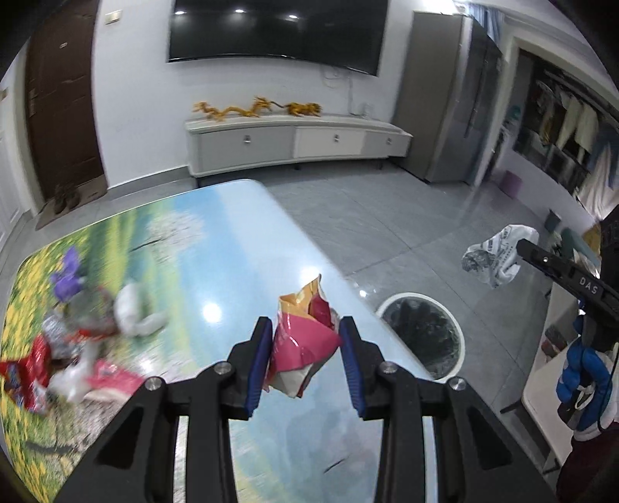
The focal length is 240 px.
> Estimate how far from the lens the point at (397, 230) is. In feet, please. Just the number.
4.1
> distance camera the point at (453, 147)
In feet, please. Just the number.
5.6
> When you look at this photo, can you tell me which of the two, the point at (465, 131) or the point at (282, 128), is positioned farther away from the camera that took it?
point at (465, 131)
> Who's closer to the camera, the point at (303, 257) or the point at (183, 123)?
point at (303, 257)
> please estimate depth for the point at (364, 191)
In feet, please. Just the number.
5.0
